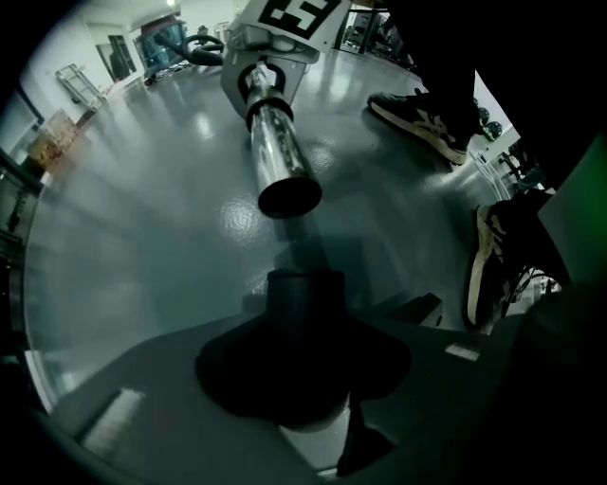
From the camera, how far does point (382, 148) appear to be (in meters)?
0.225

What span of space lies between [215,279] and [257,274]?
43 millimetres

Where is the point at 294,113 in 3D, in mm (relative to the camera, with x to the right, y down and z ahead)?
(-18, -246, 222)

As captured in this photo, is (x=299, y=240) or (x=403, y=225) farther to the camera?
(x=403, y=225)

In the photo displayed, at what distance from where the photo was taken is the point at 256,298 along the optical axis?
4.89 inches

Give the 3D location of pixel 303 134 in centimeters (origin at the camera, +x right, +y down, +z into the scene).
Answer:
(-0.1, -17.2, 20.2)

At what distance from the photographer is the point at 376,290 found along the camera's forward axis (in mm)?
143

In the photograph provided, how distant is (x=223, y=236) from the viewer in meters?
0.138

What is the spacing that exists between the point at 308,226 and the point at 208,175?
0.488 feet

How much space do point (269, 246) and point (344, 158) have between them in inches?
6.81

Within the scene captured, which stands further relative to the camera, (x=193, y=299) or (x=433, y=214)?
(x=433, y=214)

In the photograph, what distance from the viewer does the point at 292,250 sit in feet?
0.473

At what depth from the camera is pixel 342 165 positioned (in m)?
0.192

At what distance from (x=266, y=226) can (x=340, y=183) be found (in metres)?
0.112

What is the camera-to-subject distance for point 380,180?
194 millimetres

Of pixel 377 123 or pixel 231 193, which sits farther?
pixel 377 123

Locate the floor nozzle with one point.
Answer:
[303, 298]

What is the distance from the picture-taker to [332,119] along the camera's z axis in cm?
23.0
